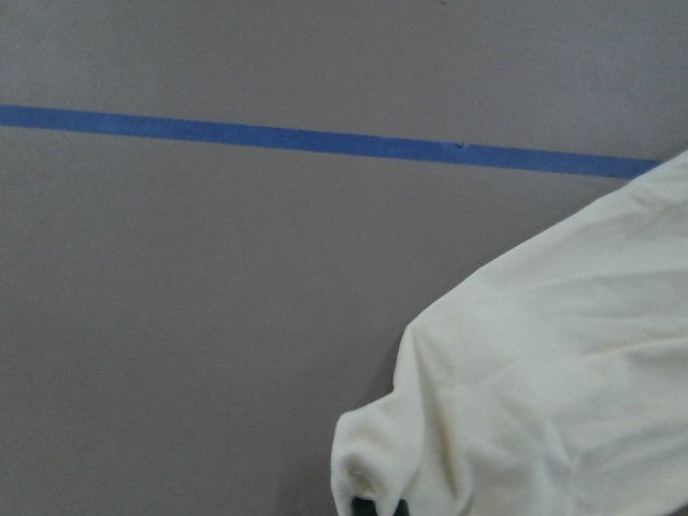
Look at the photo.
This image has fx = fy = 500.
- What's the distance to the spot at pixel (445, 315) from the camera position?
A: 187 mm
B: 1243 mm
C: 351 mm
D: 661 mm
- A: 187 mm
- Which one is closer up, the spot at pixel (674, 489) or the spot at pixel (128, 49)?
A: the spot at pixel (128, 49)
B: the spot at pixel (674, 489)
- B: the spot at pixel (674, 489)
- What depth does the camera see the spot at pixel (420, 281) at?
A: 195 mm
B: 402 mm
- A: 195 mm
